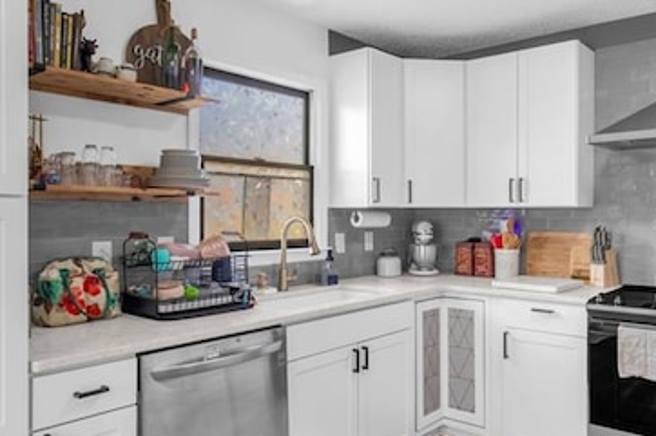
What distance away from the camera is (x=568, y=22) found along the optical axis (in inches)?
134

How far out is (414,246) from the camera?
159 inches

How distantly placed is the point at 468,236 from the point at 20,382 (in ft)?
9.61

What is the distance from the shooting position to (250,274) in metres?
3.23

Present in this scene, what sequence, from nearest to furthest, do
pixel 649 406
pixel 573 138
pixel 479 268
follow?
pixel 649 406 < pixel 573 138 < pixel 479 268

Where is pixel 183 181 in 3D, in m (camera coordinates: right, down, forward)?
(-0.60, -0.15, 2.62)

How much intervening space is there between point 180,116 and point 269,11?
2.75 ft

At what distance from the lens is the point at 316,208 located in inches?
142

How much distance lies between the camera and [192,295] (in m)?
2.55

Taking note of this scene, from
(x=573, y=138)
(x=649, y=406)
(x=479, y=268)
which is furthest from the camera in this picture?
(x=479, y=268)

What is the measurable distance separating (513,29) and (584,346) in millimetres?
1941

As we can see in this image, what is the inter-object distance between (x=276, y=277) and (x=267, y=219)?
1.08ft

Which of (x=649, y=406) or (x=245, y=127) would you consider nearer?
(x=649, y=406)

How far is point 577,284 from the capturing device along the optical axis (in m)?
3.20

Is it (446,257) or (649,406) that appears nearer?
(649,406)

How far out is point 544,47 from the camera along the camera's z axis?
334 cm

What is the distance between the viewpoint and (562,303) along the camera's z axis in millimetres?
2879

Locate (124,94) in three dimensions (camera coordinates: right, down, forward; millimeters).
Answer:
(-836, -509, 2600)

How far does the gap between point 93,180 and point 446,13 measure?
207 cm

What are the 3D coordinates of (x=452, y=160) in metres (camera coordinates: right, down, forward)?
(0.80, -0.37, 3.72)

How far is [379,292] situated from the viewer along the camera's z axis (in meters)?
3.13

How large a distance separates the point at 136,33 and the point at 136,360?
4.92ft

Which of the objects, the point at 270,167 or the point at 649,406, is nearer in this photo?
the point at 649,406
